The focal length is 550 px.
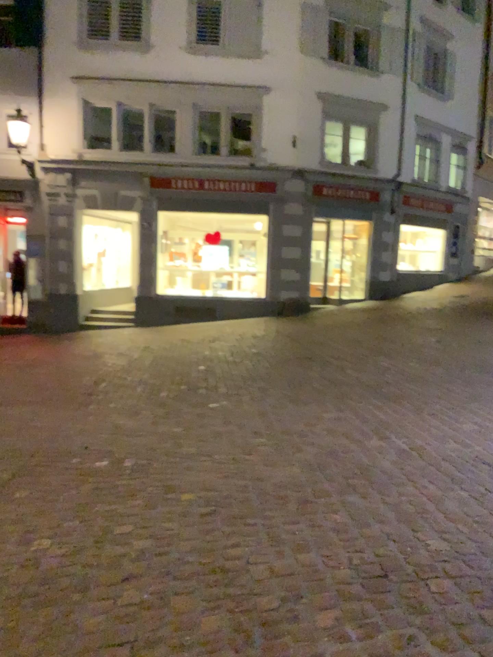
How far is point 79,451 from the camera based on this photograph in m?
3.99

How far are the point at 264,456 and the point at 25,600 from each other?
1745mm

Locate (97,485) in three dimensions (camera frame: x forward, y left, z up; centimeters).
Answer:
(333, 90, -99)

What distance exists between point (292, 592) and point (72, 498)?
1.61 m

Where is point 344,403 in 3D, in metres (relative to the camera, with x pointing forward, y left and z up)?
(4.71, -0.85, -0.70)

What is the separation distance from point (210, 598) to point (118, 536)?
0.73m

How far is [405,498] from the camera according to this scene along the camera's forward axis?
2.80 m

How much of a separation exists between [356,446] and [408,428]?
50cm

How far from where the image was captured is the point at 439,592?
199cm

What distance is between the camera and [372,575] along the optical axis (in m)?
2.13

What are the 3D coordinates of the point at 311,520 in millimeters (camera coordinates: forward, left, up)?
(2627, -312, -955)

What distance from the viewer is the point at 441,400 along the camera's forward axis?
4.51 metres

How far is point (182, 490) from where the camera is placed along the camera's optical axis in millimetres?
3146

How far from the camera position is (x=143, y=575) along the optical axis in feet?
7.48

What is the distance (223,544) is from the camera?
8.11 ft

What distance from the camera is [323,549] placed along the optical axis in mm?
2352
